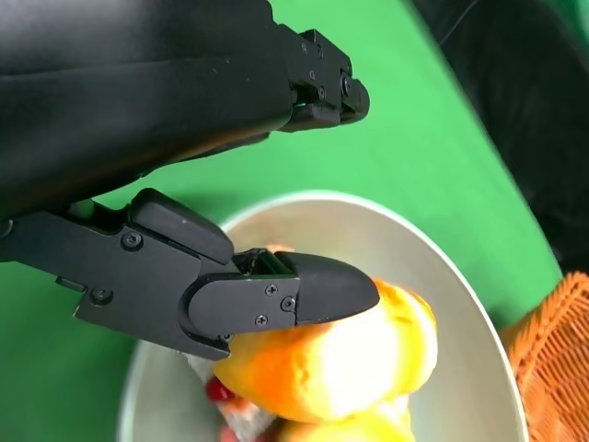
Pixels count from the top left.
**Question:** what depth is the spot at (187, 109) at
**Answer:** The depth is 0.077m.

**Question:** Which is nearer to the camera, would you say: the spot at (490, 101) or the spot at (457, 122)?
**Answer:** Should be the spot at (457, 122).

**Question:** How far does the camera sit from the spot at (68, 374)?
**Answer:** Depth: 0.188m.

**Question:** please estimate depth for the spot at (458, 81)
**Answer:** The depth is 0.773m.

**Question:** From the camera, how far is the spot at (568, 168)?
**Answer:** Looks like 0.685m.

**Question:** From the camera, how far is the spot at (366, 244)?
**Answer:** I'd estimate 0.242m.

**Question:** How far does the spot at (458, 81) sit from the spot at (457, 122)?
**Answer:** That's roughly 0.358m.

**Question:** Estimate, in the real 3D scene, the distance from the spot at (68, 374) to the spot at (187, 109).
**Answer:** I get 0.181m.

